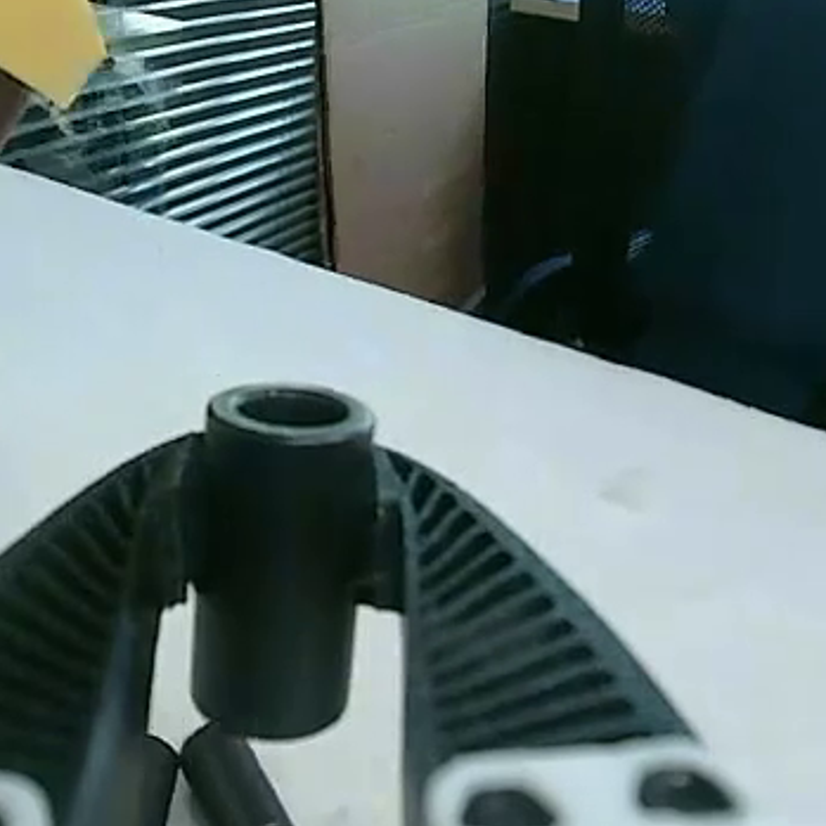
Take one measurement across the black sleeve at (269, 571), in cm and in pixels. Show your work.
Physical size ~ 4.2 cm
Endpoints: (236, 732), (308, 387)
Apparent size = sqrt((308 - 236)**2 + (732 - 387)**2) = 352 px
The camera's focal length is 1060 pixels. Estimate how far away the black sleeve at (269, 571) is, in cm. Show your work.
Depth = focal length * physical size / apparent size = 1060 * 4.2 / 352 = 12.6 cm
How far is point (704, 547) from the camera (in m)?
0.36
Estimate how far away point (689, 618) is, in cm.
32.7
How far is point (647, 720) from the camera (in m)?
0.09
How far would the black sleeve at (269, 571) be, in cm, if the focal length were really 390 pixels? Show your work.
Depth = focal length * physical size / apparent size = 390 * 4.2 / 352 = 4.7 cm
